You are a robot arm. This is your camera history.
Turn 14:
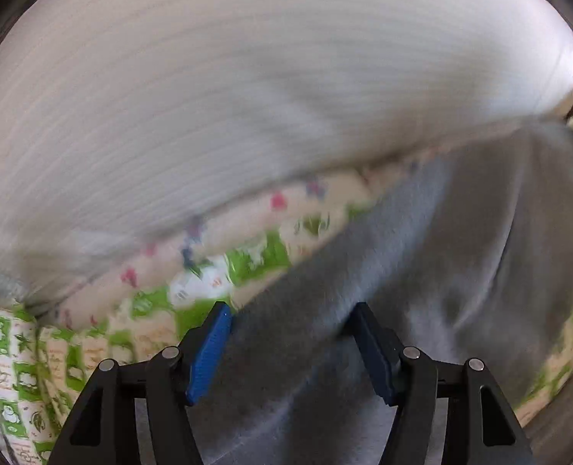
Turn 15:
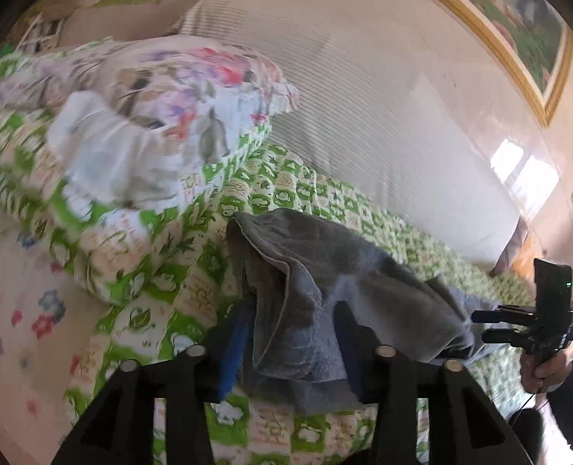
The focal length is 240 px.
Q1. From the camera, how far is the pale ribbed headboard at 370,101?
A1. about 0.453 m

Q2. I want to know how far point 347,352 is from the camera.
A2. about 0.081 m

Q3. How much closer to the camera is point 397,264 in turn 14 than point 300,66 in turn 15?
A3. 0.287 m

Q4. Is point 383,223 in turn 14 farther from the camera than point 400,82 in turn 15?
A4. no

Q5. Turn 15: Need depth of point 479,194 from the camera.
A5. about 0.582 m

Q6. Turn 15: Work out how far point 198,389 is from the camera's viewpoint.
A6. about 0.059 m

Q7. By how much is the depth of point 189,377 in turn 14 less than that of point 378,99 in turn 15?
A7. 0.386 m

